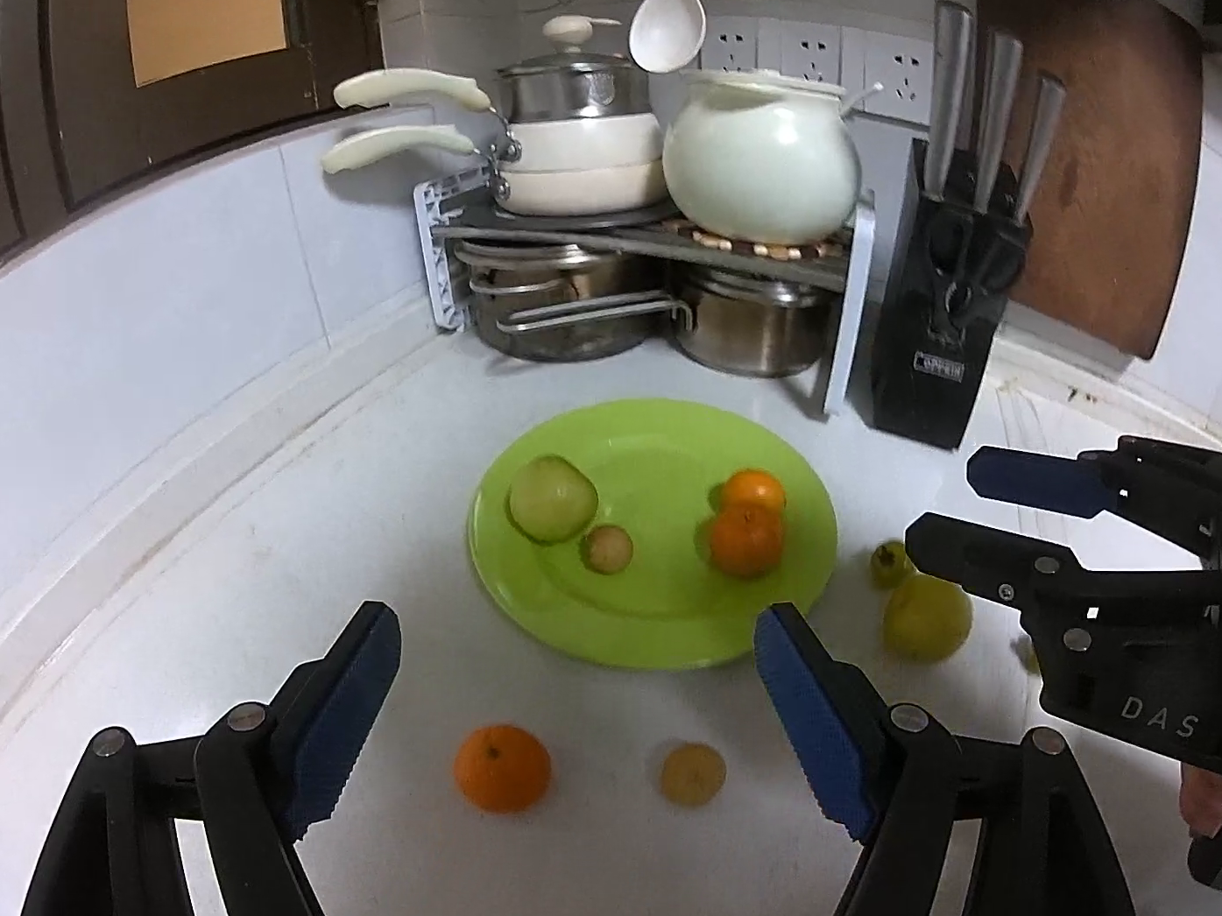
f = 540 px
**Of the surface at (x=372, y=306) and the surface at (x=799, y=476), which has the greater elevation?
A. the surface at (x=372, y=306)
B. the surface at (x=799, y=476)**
A.

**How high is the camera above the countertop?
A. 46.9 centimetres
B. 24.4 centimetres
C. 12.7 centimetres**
B.

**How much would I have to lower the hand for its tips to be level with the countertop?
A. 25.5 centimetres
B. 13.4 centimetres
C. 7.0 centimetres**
B.

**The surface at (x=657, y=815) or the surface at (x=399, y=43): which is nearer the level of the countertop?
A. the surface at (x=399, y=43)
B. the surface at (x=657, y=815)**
B.

